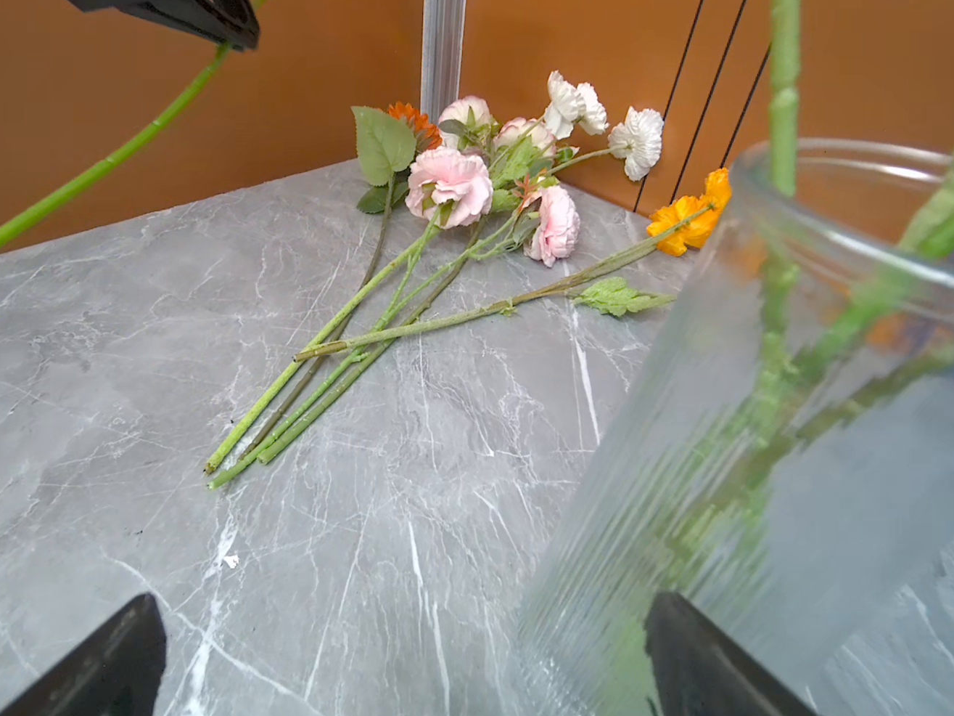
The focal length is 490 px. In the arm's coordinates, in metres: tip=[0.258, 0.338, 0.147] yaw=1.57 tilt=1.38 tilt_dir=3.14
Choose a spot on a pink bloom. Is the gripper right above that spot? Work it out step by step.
Pink bloom: at (447, 178)
Spot straight below the gripper: below the picture
Error right in the picture ≈ 0.045 m
Error up in the picture ≈ 0.378 m
Picture right, in the arm's axes = (cos(yaw), sin(yaw)) = (cos(1.57), sin(1.57)) = (0.001, 1.000)
Picture up, in the arm's axes = (-sin(yaw), cos(yaw)) = (-1.000, 0.001)
Move = error right × picture right + error up × picture up = 0.045 × (0.001, 1.000) + 0.378 × (-1.000, 0.001) = (-0.378, 0.045) m
Goal = tip + move = (0.258, 0.338) + (-0.378, 0.045) = (-0.120, 0.383) m
Length of the move = √((-0.378)² + 0.045²) = 0.381 m
Lined up (within 0.02 m)? 0.381 ≥ 0.02, so no
